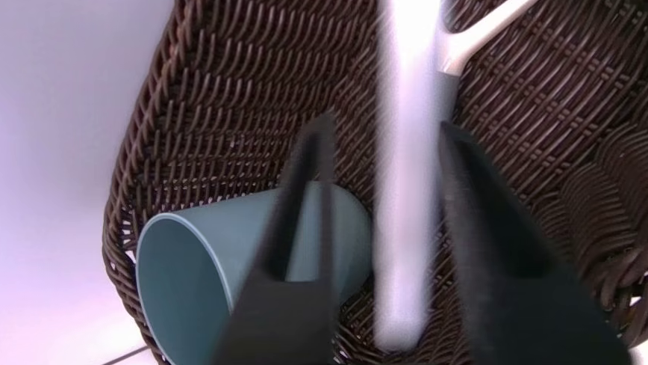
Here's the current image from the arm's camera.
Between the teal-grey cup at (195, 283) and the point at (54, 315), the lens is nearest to the teal-grey cup at (195, 283).
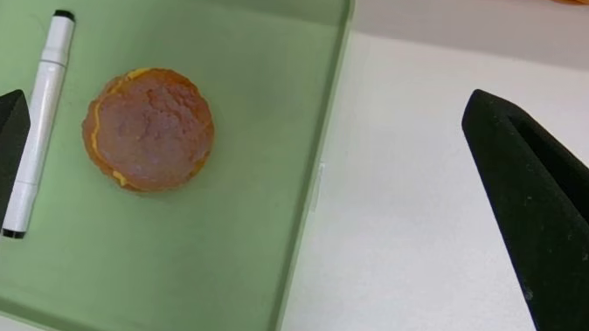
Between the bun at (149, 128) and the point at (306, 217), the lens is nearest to the bun at (149, 128).
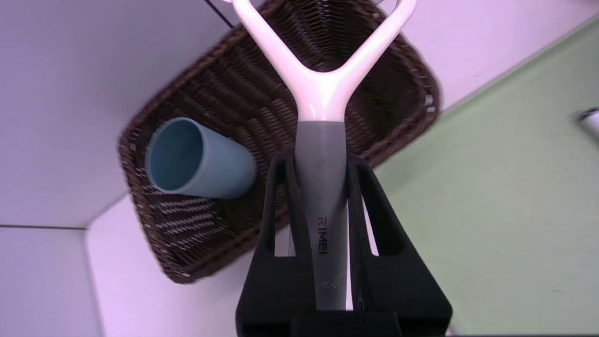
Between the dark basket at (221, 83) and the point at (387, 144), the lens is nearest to the point at (387, 144).
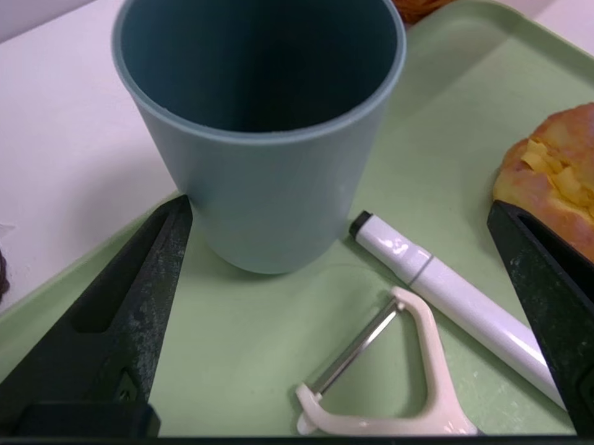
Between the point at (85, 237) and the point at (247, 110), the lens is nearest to the point at (247, 110).
